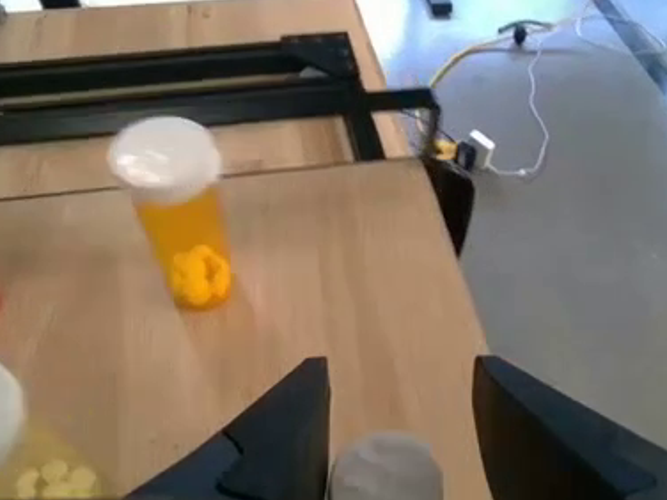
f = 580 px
Please give the horizontal and the vertical move that line up the jaws with the small grey-capped bottle. Report lengths in centimeters. Number only. Positive means left and down.
(0.6, 1.0)
Depth of the small grey-capped bottle from the viewer in centimeters? Number only.
9.4
